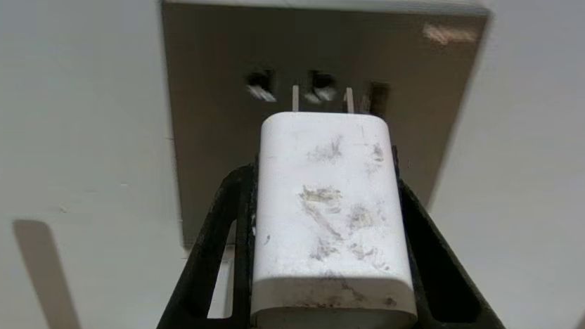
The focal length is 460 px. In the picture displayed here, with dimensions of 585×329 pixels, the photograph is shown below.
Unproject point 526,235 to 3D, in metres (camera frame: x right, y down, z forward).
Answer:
(0.096, 0.030, 0.189)

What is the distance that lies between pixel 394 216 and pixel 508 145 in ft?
0.293

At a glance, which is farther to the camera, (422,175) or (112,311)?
(112,311)

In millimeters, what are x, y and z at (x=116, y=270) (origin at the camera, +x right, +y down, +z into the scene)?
(-77, 46, 193)

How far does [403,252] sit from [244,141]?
0.074 m

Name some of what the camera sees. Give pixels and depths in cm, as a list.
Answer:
- wall socket [216,119]: 14.4 cm
- adapter [331,217]: 9.3 cm

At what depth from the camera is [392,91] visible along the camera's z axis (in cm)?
14.0

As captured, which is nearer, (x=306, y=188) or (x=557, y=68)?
(x=306, y=188)

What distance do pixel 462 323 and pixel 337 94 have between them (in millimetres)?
80

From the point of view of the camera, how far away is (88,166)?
0.163 meters

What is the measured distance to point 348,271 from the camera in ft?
0.280

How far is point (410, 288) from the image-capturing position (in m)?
0.085

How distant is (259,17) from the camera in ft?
0.416

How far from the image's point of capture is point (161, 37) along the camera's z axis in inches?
5.08

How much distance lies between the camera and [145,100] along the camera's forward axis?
149 millimetres

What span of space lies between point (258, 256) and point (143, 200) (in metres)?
0.097

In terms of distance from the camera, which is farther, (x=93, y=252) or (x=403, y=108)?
(x=93, y=252)

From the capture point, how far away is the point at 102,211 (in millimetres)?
175
